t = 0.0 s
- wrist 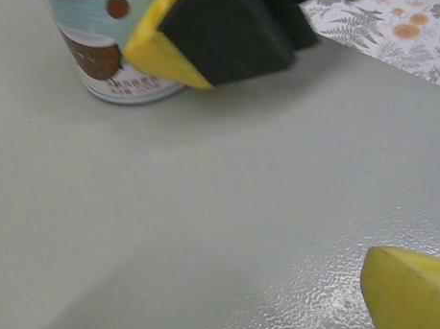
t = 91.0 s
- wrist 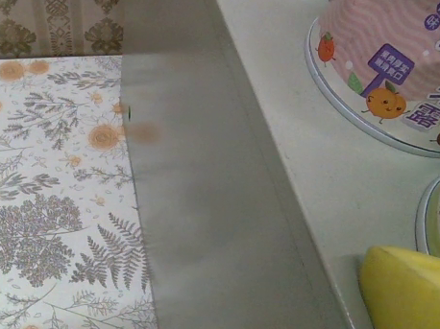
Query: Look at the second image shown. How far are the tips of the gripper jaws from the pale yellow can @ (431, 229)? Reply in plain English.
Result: Estimated at 7.3 cm.
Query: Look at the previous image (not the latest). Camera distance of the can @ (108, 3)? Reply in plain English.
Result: Its depth is about 15.1 cm.
